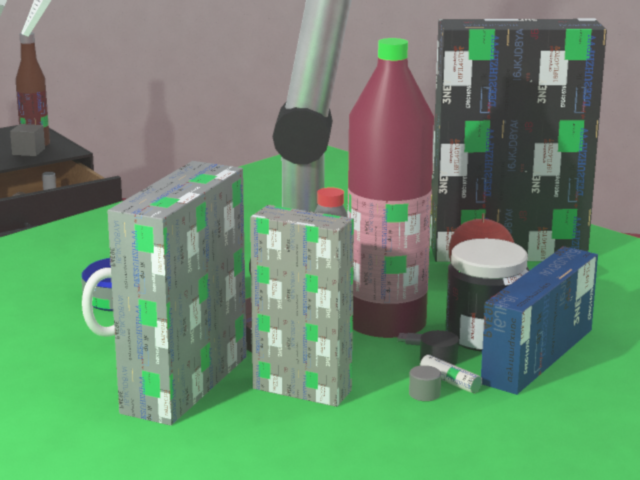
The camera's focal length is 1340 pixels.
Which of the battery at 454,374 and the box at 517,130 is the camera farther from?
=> The box is further.
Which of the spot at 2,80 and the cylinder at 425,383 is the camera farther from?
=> The spot at 2,80 is further.
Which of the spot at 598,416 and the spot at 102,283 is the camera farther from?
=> The spot at 102,283 is further.
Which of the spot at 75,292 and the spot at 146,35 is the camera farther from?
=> The spot at 146,35 is further.
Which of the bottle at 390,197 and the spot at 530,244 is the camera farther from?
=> The spot at 530,244 is further.
